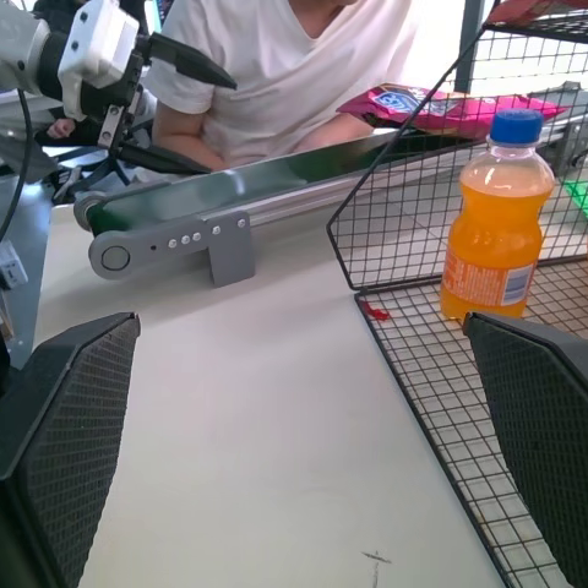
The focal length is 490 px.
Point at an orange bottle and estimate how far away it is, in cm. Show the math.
Location: (507, 184)
Opposite edges: (463, 209), (537, 223)
Size in pixels = √((537 - 463)² + (223 - 209)²) = 75 px
Real size ≈ 4.6 cm
Distance from the camera = focal length · real size / size in pixels = 490 · 4.6 / 75 = 30.1 cm
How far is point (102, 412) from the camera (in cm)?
7.9
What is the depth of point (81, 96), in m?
0.336
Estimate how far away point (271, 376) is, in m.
0.345
